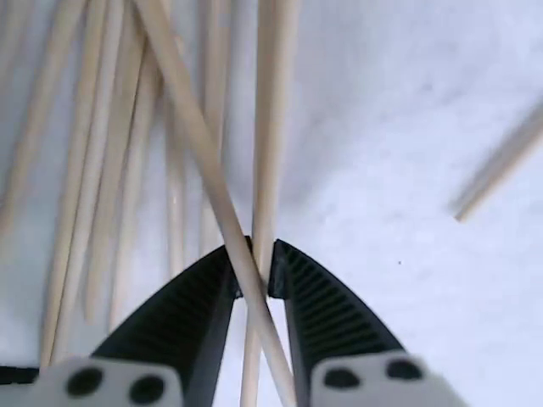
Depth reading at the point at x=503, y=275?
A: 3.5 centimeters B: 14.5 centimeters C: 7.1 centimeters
B
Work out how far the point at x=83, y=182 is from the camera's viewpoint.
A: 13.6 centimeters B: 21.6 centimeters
A
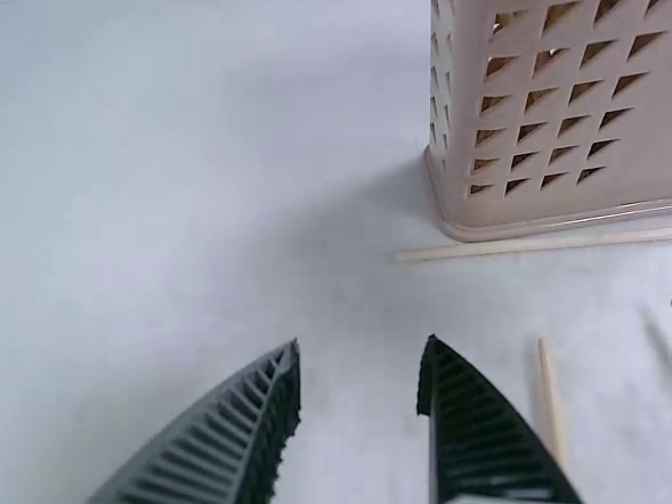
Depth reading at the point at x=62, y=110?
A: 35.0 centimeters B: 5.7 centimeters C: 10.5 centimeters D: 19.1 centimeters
A
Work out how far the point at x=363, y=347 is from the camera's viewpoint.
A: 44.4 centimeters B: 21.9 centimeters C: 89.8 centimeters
B
